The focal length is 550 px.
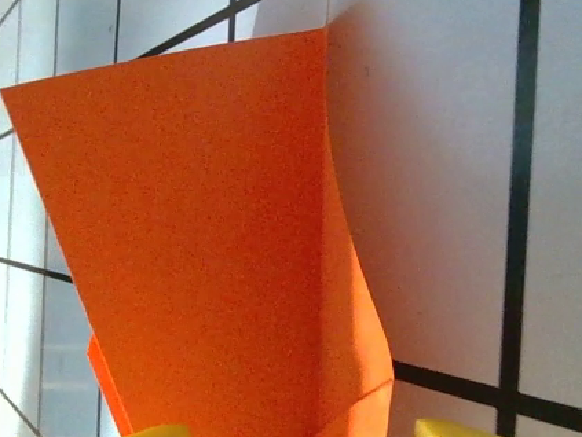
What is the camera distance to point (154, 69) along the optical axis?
0.116 metres

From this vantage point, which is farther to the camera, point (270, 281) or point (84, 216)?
point (270, 281)

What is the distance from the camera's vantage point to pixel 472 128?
0.349ft

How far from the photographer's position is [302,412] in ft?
0.439

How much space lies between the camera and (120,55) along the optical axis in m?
0.251

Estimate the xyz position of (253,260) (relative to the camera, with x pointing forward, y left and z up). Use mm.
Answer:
(130, 9, -10)

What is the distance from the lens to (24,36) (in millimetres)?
398

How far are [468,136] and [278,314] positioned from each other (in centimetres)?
6.0

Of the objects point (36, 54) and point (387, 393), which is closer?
point (387, 393)

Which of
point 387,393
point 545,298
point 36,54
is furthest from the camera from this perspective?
point 36,54

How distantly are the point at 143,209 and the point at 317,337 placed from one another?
0.054 meters

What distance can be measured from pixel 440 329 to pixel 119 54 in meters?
0.206

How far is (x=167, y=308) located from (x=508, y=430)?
7.3 centimetres

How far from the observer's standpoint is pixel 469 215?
105 millimetres

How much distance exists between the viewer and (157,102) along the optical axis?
0.117 meters

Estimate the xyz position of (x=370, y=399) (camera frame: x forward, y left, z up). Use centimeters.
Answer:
(12.2, -1.8, -4.1)

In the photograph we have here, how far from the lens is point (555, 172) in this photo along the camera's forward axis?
0.093 meters

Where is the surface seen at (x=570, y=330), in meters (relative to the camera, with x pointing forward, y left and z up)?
(0.089, -0.046, -0.019)

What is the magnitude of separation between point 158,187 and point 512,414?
0.272 ft

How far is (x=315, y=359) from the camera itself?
135mm

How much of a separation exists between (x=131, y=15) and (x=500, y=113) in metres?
0.192

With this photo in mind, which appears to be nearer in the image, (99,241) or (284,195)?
(99,241)

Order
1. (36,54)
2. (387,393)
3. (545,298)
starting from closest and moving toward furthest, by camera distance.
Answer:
(545,298)
(387,393)
(36,54)
